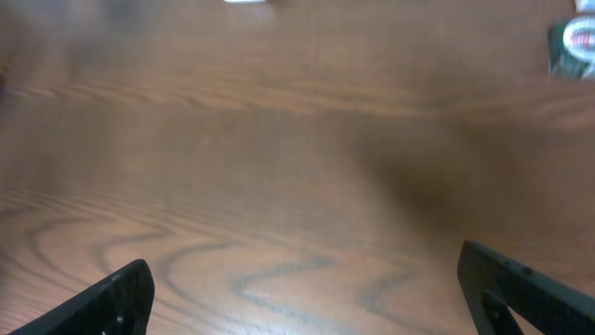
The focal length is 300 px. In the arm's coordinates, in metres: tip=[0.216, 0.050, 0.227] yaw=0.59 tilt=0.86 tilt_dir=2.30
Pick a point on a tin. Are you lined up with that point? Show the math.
Tin: pixel (575, 42)
Spot straight below the gripper: (333, 293)
Gap right in the image ≈ 0.287 m
Gap up in the image ≈ 0.262 m
Image right, in the arm's axes = (cos(yaw), sin(yaw)) = (cos(0.59), sin(0.59)) = (0.831, 0.556)
Image up, in the arm's axes = (-sin(yaw), cos(yaw)) = (-0.556, 0.831)
Move = gap right × image right + gap up × image up = 0.287 × (0.831, 0.556) + 0.262 × (-0.556, 0.831) = (0.093, 0.377) m
New position = tip + move = (0.216, 0.050) + (0.093, 0.377) = (0.309, 0.427) m
Length of the move = √(0.093² + 0.377²) = 0.388 m
Lined up (within 0.02 m)? 0.388 ≥ 0.02, so no
